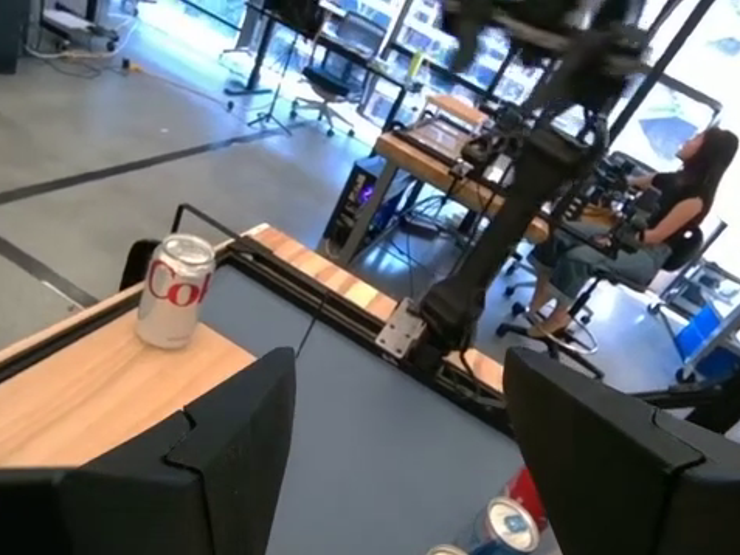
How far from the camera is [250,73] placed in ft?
15.95

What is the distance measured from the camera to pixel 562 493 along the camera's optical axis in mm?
83

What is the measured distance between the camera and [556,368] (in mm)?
93

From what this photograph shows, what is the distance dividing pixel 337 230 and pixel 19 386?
2.71m

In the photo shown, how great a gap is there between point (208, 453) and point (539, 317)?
3.13 metres

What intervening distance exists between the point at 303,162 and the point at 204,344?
3.55 metres

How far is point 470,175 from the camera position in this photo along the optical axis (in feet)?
6.79

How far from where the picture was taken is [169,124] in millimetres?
3537

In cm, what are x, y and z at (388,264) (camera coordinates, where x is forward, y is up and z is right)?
(313.4, 8.1, 11.2)

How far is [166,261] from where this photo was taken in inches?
20.67

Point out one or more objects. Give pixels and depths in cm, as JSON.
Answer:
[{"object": "board", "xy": [38, 410], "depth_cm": 44.7}, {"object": "seated person", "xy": [674, 194], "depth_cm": 271.4}]

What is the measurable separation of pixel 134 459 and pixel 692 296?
16.328 ft

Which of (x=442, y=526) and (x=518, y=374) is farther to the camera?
(x=442, y=526)

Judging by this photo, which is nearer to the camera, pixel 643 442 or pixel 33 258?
pixel 643 442

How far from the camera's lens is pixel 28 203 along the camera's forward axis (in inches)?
85.66

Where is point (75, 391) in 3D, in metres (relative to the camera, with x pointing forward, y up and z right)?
(0.481, -0.112, -0.290)

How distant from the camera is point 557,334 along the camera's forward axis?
3.23 metres

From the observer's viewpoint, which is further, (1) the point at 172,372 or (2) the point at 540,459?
(1) the point at 172,372
